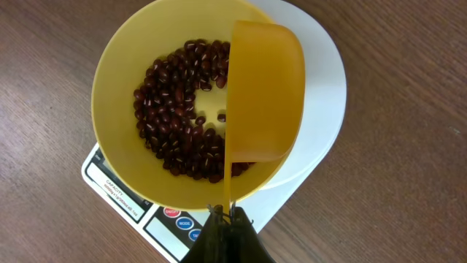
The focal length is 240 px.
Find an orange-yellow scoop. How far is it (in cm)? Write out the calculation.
Position in the image: (266, 63)
Endpoints: (227, 116), (300, 121)
Size in pixels = sqrt((300 - 227)^2 + (121 - 116)^2) = 73 px
Actual size: about 3.2 cm
Distance from the camera = focal length * actual size / size in pixels = 240 * 3.2 / 73 = 10.5 cm
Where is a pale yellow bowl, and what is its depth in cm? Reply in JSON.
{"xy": [172, 21], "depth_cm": 14.7}
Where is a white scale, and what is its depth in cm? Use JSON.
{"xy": [169, 227], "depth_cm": 19.7}
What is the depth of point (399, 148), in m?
0.191
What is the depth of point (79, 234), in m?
0.227
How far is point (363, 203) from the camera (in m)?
0.194
